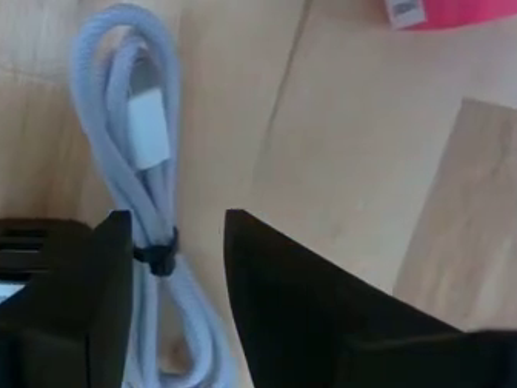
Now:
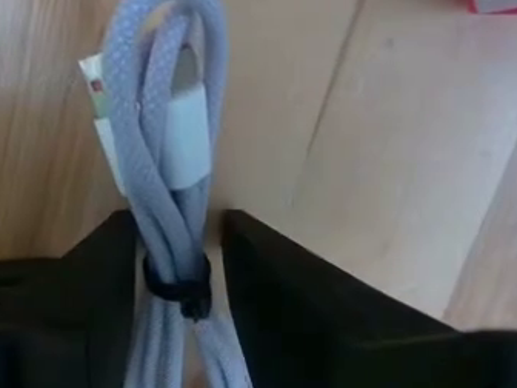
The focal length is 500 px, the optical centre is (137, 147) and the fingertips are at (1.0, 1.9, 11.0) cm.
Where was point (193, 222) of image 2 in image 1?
[158, 198]
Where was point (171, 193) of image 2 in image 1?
[137, 175]
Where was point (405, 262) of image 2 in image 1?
[357, 243]
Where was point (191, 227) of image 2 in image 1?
[156, 202]
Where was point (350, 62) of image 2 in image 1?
[296, 70]
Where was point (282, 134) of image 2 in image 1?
[243, 130]
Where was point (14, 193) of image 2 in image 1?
[30, 171]
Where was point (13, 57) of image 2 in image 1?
[27, 68]
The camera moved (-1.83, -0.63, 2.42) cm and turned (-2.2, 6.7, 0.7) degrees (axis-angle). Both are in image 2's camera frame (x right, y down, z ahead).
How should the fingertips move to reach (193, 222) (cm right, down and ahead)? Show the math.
Match in image 1: (158, 198)
Lens distortion: small
Without the rotation = (158, 198) rotated by (2.2, -6.7, -0.7) degrees = (100, 179)
Disparity in x = 100 - 193 = -93 px
Pixels from centre = 100 - 137 = -37 px
Depth = (focal length · move right - pixels from centre · move ahead) / disparity = (500 · (-1.83) - (-37) · 2.42) / (-93) = (-915 - (-89.54)) / (-93) = -825.46 / (-93) = 8.9 cm
Right of the camera = (x - centre x) · depth / focal length = (193 - 137) · 8.9 / 500 = 1.0 cm
Down from the camera = (y - centre y) · depth / focal length = (222 - 147) · 8.9 / 500 = 1.3 cm
From the fingertips = (right, down, depth) - fingertips = (1.0, 1.3, 8.9) - (1.0, 1.9, 11.0) = (0.0, -0.6, -2.1) cm
Would the fingertips close on that exact spot? maybe
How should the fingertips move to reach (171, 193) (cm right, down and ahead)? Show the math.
Match in image 1: (137, 175)
Lens distortion: small
Without the rotation = (137, 175) rotated by (2.2, -6.7, -0.7) degrees = (79, 156)
Disparity in x = 79 - 171 = -92 px
Pixels from centre = 79 - 137 = -58 px
Depth = (focal length · move right - pixels from centre · move ahead) / disparity = (500 · (-1.83) - (-58) · 2.42) / (-92) = (-915 - (-140.36)) / (-92) = -774.64 / (-92) = 8.4 cm
Right of the camera = (x - centre x) · depth / focal length = (171 - 137) · 8.4 / 500 = 0.6 cm
Down from the camera = (y - centre y) · depth / focal length = (193 - 147) · 8.4 / 500 = 0.8 cm
From the fingertips = (right, down, depth) - fingertips = (0.6, 0.8, 8.4) - (1.0, 1.9, 11.0) = (-0.4, -1.1, -2.6) cm
Would the fingertips close on that exact spot? no
